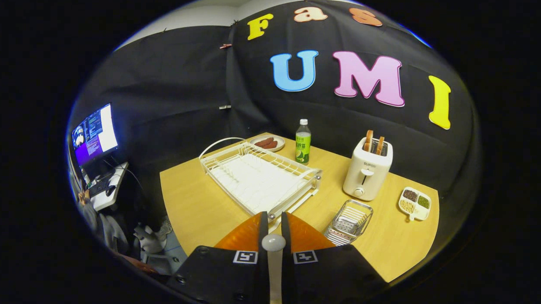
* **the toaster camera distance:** 0.30 metres.
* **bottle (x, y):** column 303, row 147
